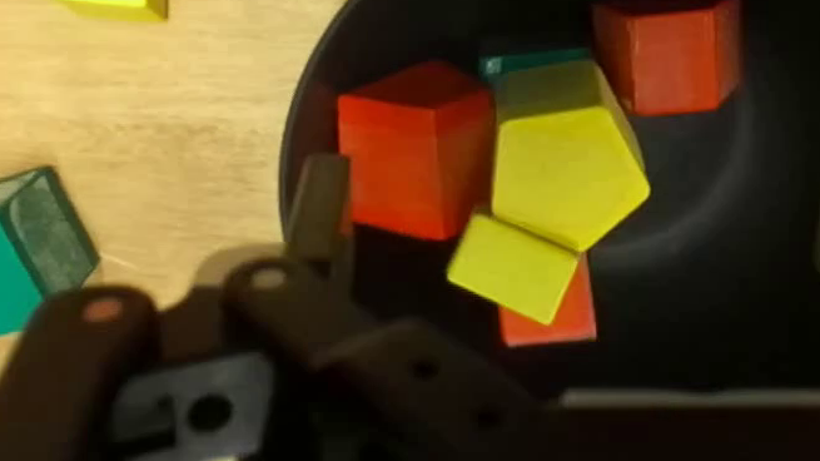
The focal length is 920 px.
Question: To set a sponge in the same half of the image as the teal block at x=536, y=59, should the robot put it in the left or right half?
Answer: Right.

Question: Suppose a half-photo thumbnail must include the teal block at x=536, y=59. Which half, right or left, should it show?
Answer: Right.

